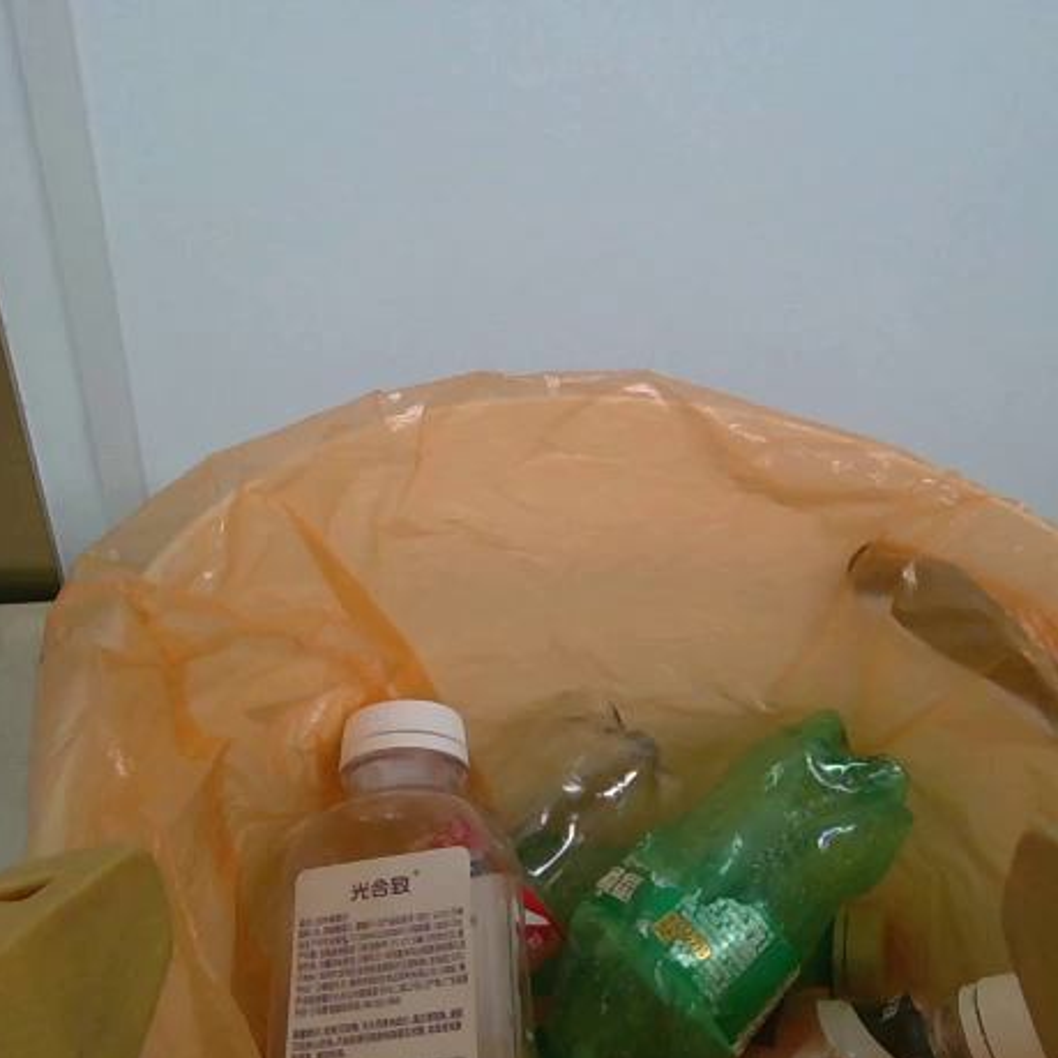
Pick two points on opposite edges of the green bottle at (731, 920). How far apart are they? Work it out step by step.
Actual size ≈ 6.0 cm
Edges: (637, 845), (796, 973)
Size in pixels = sqrt((796 - 637)^2 + (973 - 845)^2) = 204 px
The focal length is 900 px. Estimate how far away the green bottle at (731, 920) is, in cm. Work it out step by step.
Distance = focal length * actual size / size in pixels = 900 * 6.0 / 204 = 26.5 cm
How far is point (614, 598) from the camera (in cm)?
32.6
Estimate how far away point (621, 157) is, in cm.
54.9
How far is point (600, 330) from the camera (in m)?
0.61
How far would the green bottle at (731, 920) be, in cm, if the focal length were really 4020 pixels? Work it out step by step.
Distance = focal length * actual size / size in pixels = 4020 * 6.0 / 204 = 118.2 cm
